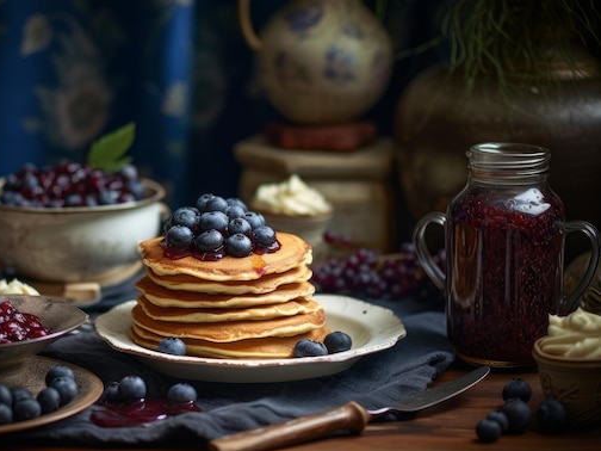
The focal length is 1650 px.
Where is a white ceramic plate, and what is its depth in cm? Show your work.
Position in the image: (267, 370)
Edges: (115, 348), (406, 334)
Apparent size = √((406 - 115)² + (348 - 334)²) = 291 px
Physical size ≈ 20.5 cm
Distance = focal length · physical size / apparent size = 1650 · 20.5 / 291 = 116.2 cm
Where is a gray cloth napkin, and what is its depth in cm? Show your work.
Position in the image: (253, 399)
Edges: (17, 434), (453, 359)
Apparent size = √((453 - 17)² + (434 - 359)²) = 442 px
Physical size ≈ 30.5 cm
Distance = focal length · physical size / apparent size = 1650 · 30.5 / 442 = 113.9 cm
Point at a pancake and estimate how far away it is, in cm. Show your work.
Position in the image: (236, 346)
Edges: (134, 341), (322, 339)
Apparent size = √((322 - 134)² + (341 - 339)²) = 188 px
Physical size ≈ 13.0 cm
Distance = focal length · physical size / apparent size = 1650 · 13.0 / 188 = 114.1 cm
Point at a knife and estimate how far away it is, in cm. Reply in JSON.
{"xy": [333, 421], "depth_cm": 105.4}
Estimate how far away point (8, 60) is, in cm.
159.3
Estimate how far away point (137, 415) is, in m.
1.09
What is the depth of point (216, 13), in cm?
164.8
